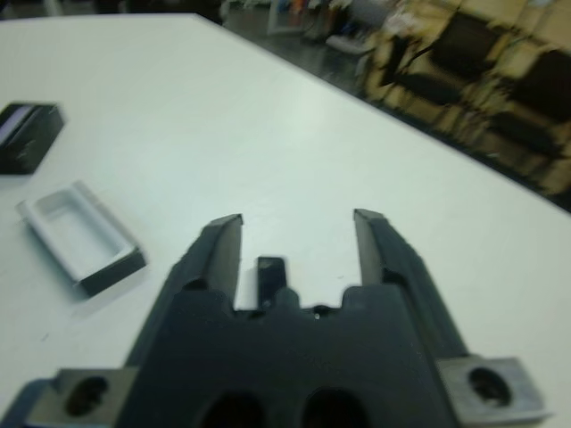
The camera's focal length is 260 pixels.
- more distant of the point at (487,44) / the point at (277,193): the point at (487,44)
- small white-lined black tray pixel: (78,234)
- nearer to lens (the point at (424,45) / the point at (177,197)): the point at (177,197)
